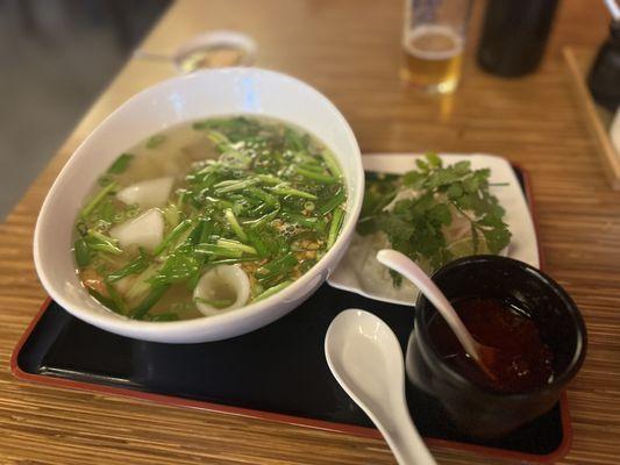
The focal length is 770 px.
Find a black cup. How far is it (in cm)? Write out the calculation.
Pixel: (548, 321)
Edges: (457, 426), (534, 270)
Apparent span = sqrt((534 - 457)^2 + (426 - 270)^2) = 174 px
Physical span: about 9.6 cm
Distance from the camera = focal length * physical span / apparent span = 770 * 9.6 / 174 = 42.5 cm
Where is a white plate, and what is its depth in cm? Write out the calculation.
Pixel: (503, 193)
Edges: (328, 279), (521, 191)
Apparent span = sqrt((521 - 328)^2 + (279 - 191)^2) = 212 px
Physical span: about 14.7 cm
Distance from the camera = focal length * physical span / apparent span = 770 * 14.7 / 212 = 53.4 cm
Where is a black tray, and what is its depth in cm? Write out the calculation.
Pixel: (258, 377)
Edges: (21, 340), (565, 419)
Apparent span = sqrt((565 - 21)^2 + (419 - 340)^2) = 550 px
Physical span: about 34.1 cm
Distance from the camera = focal length * physical span / apparent span = 770 * 34.1 / 550 = 47.7 cm
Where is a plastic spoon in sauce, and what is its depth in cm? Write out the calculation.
Pixel: (442, 308)
Edges: (389, 249), (496, 378)
Apparent span = sqrt((496 - 389)^2 + (378 - 249)^2) = 168 px
Physical span: about 9.2 cm
Distance from the camera = focal length * physical span / apparent span = 770 * 9.2 / 168 = 42.2 cm
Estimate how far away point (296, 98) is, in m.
0.574
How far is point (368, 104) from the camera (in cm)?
70.7
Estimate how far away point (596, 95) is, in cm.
65.4
